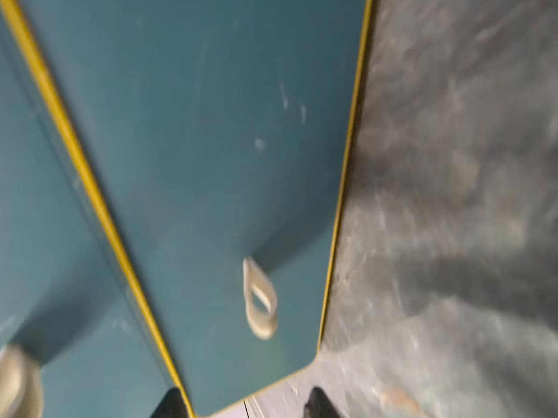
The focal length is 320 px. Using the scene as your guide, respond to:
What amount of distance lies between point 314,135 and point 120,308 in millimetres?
76

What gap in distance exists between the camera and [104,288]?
8.5cm

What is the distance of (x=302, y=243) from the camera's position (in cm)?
11.7

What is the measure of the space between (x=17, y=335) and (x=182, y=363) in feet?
0.196

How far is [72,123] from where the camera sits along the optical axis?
0.199 feet

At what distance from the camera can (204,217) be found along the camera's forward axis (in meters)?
0.089

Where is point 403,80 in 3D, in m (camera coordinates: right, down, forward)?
(0.029, -0.028, 0.081)

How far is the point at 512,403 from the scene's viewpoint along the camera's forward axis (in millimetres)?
77

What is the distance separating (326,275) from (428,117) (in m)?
0.076

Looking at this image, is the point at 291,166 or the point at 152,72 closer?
the point at 152,72

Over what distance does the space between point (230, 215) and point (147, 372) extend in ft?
0.229

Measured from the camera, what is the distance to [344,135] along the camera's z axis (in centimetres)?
9.9

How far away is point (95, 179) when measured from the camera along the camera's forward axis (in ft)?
0.226

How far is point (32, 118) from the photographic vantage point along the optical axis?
0.057 meters

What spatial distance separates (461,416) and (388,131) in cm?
7.7

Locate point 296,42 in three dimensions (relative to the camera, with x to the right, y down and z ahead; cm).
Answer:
(0.3, -3.5, 7.6)

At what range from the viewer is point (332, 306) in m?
0.146

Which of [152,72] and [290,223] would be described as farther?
[290,223]

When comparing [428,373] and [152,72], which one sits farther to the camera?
[428,373]

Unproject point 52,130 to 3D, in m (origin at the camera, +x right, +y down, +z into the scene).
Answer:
(-0.045, -0.015, 0.059)

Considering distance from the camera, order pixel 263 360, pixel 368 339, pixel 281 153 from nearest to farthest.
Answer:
pixel 281 153 < pixel 368 339 < pixel 263 360

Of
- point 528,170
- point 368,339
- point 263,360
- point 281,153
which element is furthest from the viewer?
point 263,360
